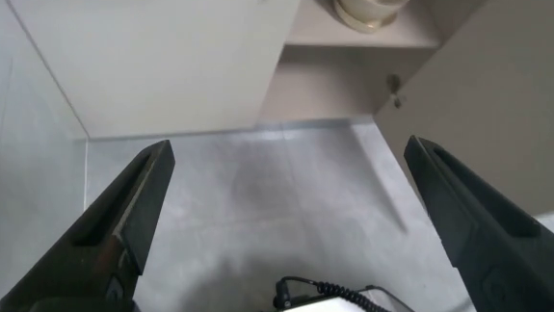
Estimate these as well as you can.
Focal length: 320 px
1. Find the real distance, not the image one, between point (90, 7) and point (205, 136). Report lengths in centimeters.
About 51.5 cm
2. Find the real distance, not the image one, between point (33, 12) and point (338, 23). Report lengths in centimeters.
About 50.3 cm
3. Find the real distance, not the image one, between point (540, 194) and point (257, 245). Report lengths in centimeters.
About 60.9 cm
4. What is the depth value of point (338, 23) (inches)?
About 24.8 in
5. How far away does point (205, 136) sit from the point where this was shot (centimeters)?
About 89.9 cm
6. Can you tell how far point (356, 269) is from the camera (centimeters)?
About 85.8 cm
